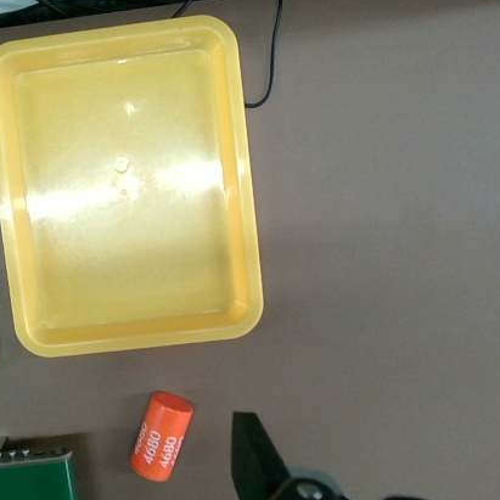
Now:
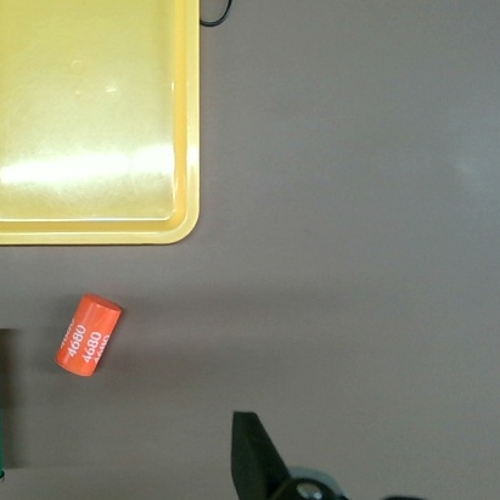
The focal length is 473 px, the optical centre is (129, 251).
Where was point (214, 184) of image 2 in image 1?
[274, 268]
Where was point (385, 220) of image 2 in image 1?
[458, 287]
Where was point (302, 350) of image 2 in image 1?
[383, 429]
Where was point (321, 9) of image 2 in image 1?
[368, 75]
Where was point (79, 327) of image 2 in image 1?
[153, 433]
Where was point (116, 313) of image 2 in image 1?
[188, 414]
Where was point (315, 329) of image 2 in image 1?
[395, 405]
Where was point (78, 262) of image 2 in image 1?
[142, 361]
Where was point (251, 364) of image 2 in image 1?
[331, 447]
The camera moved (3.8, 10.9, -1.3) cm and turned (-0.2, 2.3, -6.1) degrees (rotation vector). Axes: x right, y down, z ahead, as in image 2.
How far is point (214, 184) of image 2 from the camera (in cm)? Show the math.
In image 1: (274, 268)
Lens distortion: small
Without the rotation = (274, 268) rotated by (0.2, -2.3, 6.1) degrees = (251, 280)
Parallax in y = 280 − 184 = 96 px
Pixels from centre = 280 − 251 = 29 px
Depth = (focal length × move down − pixels from centre × move ahead) ÷ parallax = (473 × 10.9 − 29 × (-1.3)) ÷ 96 = (5155.7 − (-37.7)) ÷ 96 = 5193.4 ÷ 96 = 54.1 cm
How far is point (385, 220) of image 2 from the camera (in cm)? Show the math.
In image 1: (458, 287)
Lens distortion: small
Without the rotation = (458, 287) rotated by (0.2, -2.3, 6.1) degrees = (425, 317)
Parallax in y = 317 − 220 = 97 px
Pixels from centre = 317 − 251 = 66 px
Depth = (focal length × move down − pixels from centre × move ahead) ÷ parallax = (473 × 10.9 − 66 × (-1.3)) ÷ 97 = (5155.7 − (-85.8)) ÷ 97 = 5241.5 ÷ 97 = 54.0 cm
